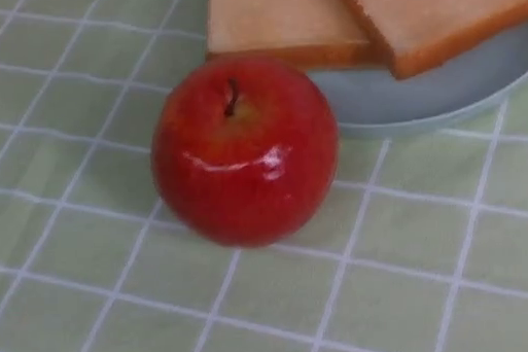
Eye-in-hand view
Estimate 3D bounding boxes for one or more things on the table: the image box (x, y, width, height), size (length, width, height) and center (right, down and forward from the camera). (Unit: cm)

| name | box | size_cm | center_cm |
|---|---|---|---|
| red apple | [151, 56, 188, 191] | [6.9, 6.7, 7.3] | [-0.5, 0.1, 40.0] |

